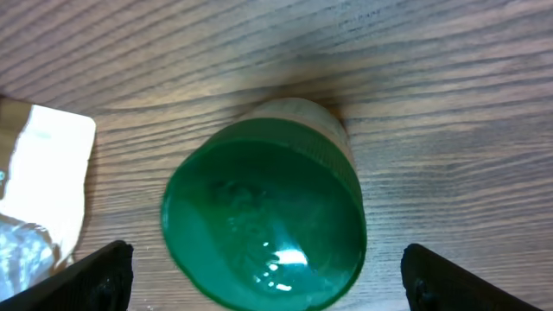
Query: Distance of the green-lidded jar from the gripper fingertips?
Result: 1.7 centimeters
